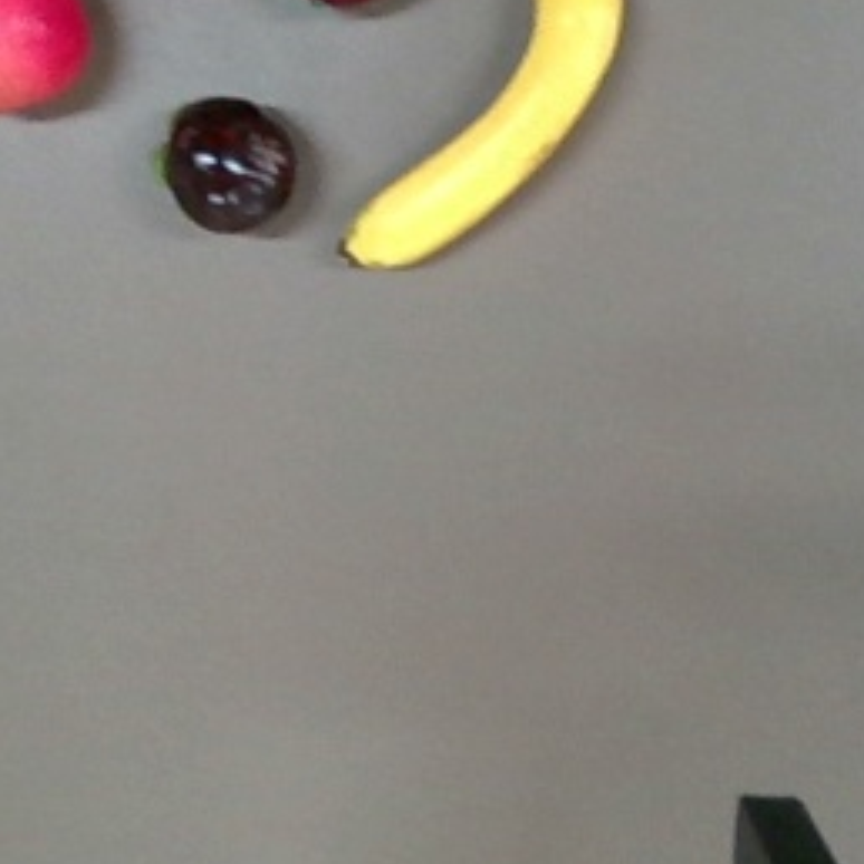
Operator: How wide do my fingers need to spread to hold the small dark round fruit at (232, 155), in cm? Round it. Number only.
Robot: 6
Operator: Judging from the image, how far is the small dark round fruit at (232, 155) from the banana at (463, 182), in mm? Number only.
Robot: 102
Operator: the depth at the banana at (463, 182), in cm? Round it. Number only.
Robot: 57
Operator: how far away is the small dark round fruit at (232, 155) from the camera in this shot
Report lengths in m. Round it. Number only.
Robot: 0.57
